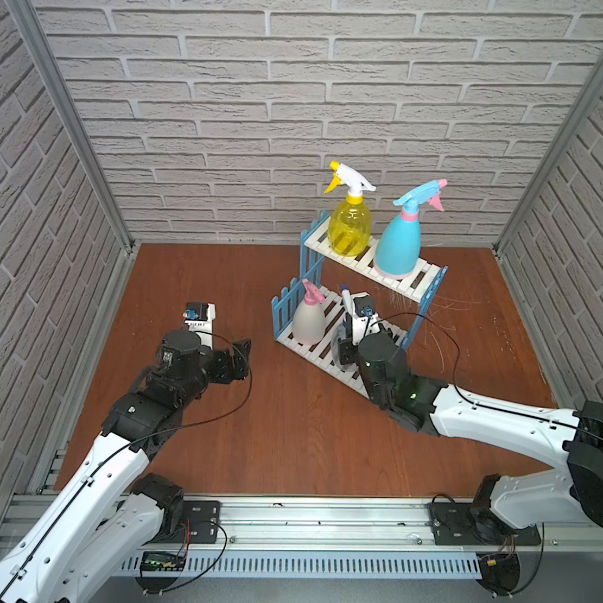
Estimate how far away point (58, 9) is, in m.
0.780
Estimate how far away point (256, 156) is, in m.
1.033
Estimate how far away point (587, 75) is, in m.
0.870
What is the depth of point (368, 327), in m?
0.670
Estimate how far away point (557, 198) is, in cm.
101.7
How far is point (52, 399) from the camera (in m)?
0.904
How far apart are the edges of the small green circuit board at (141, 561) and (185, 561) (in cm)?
8.7
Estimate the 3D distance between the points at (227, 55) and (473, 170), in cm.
69.4
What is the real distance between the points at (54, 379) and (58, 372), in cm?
2.2
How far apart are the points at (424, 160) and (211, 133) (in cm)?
55.9
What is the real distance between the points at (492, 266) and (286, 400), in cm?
74.7
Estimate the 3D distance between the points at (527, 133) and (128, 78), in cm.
96.0
